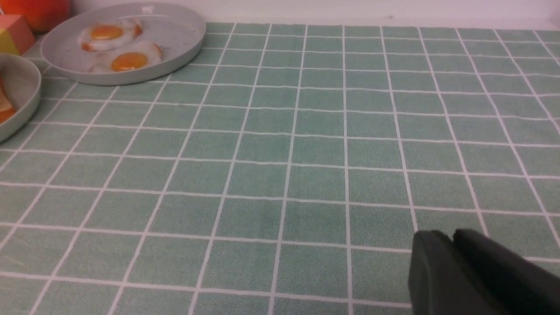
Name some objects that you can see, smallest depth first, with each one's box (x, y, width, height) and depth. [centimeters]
orange food piece: [0, 72, 16, 52], 36.8 cm
gray plate: [0, 54, 41, 89], 42.7 cm
fried egg: [89, 41, 74, 33], 46.0 cm
yellow and pink box: [0, 14, 35, 42], 47.5 cm
fried egg: [77, 18, 66, 34], 49.9 cm
gray plate: [41, 2, 165, 84], 52.4 cm

